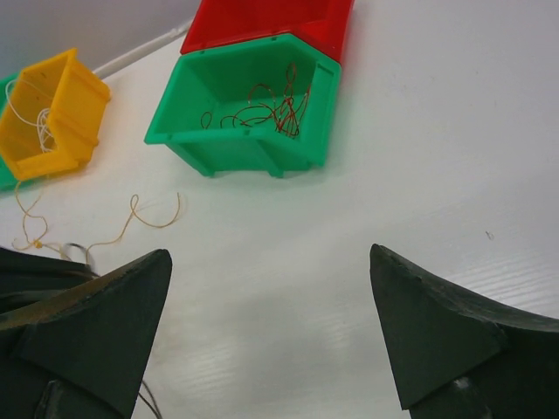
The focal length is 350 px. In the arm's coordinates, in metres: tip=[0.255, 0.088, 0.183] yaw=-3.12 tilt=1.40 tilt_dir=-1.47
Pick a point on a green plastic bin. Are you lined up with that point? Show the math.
Green plastic bin: pixel (212, 80)
Going straight down, the gripper lands at: (357, 324)
Gap right in the image ≈ -0.124 m
Gap up in the image ≈ 0.279 m
Image right, in the arm's axes = (cos(yaw), sin(yaw)) = (cos(-3.12), sin(-3.12)) = (-1.000, -0.022)
Image up, in the arm's axes = (-sin(yaw), cos(yaw)) = (0.022, -1.000)
Move = gap right × image right + gap up × image up = -0.124 × (-1.000, -0.022) + 0.279 × (0.022, -1.000) = (0.130, -0.276) m
New position = tip + move = (0.255, 0.088) + (0.130, -0.276) = (0.385, -0.188) m
Distance to move = √(0.130² + (-0.276)²) = 0.305 m
Lined up (within 0.02 m)? 0.305 ≥ 0.02, so no
